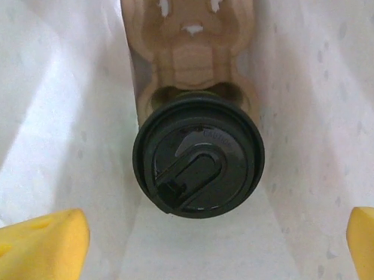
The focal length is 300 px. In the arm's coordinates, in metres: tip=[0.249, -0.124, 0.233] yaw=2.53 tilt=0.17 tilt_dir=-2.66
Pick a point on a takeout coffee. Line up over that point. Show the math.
Takeout coffee: pixel (198, 157)
Where the gripper would land: (204, 126)
Gap right in the image ~ -0.004 m
Gap up in the image ~ -0.020 m
Image right, in the arm's axes = (cos(yaw), sin(yaw)) = (cos(2.53), sin(2.53)) = (-0.819, 0.574)
Image up, in the arm's axes = (-sin(yaw), cos(yaw)) = (-0.574, -0.819)
Move = gap right * image right + gap up * image up = -0.004 * (-0.819, 0.574) + (-0.020) * (-0.574, -0.819) = (0.015, 0.014) m
Target = tip + move = (0.249, -0.124) + (0.015, 0.014) = (0.264, -0.110) m
Distance to move = sqrt(0.015**2 + 0.014**2) = 0.021 m
Lined up before the move (within 0.02 m)? 0.021 >= 0.02, so no
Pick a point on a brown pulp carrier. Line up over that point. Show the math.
Brown pulp carrier: pixel (187, 1)
Where the gripper would land: (204, 126)
Gap right in the image ~ -0.009 m
Gap up in the image ~ 0.081 m
Image right, in the arm's axes = (cos(yaw), sin(yaw)) = (cos(2.53), sin(2.53)) = (-0.819, 0.574)
Image up, in the arm's axes = (-sin(yaw), cos(yaw)) = (-0.574, -0.819)
Move = gap right * image right + gap up * image up = -0.009 * (-0.819, 0.574) + 0.081 * (-0.574, -0.819) = (-0.039, -0.072) m
Target = tip + move = (0.249, -0.124) + (-0.039, -0.072) = (0.210, -0.196) m
Distance to move = sqrt((-0.039)**2 + (-0.072)**2) = 0.082 m
Lined up before the move (within 0.02 m)? 0.082 >= 0.02, so no
